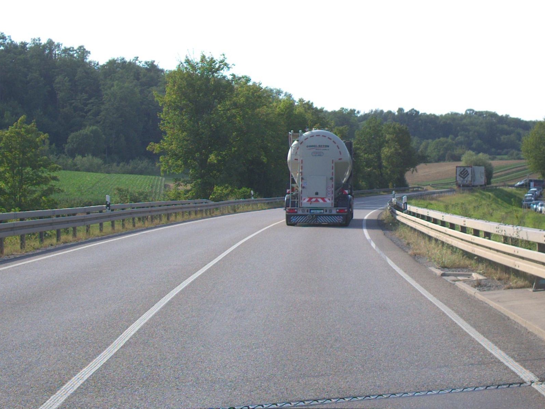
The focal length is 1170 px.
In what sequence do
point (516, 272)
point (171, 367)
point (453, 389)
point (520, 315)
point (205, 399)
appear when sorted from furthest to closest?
1. point (516, 272)
2. point (520, 315)
3. point (171, 367)
4. point (453, 389)
5. point (205, 399)

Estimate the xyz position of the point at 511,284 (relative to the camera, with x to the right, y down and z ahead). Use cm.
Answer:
(362, 121, 1772)

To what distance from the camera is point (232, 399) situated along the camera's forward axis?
8644mm

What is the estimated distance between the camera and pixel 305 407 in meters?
8.30

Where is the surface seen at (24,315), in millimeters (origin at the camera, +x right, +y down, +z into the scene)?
(-2969, 1317, 13991)

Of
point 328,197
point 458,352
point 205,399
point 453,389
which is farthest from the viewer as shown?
point 328,197

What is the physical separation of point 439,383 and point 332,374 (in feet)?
3.18

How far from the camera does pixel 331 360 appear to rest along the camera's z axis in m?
10.6

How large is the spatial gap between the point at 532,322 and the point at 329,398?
500 cm

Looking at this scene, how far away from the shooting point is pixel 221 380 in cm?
956

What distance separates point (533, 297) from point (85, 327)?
613cm

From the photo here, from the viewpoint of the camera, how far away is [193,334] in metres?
12.3

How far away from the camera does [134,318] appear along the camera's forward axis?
13608 mm

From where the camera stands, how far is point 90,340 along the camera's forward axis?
11.9m

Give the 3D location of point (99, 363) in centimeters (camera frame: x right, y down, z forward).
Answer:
(-152, 139, 1025)

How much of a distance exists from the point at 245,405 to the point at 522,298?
7942 mm

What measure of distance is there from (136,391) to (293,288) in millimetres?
8986

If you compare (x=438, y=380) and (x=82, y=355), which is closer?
(x=438, y=380)

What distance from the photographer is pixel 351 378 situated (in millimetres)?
9674

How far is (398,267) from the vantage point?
22.8m

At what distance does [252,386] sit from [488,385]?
74.4 inches

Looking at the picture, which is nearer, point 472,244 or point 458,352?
point 458,352

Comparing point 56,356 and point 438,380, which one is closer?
point 438,380
